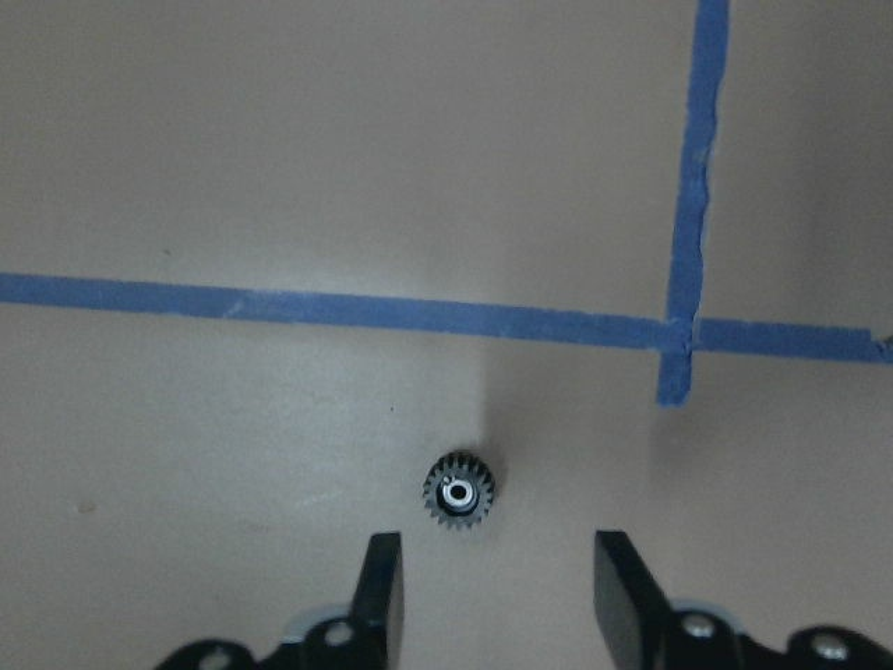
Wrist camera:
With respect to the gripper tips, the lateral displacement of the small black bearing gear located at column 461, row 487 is 0.8 centimeters left.
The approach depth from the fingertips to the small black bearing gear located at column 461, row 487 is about 4.8 centimeters.
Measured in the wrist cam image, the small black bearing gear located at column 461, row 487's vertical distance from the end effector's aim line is 0.5 centimeters up.
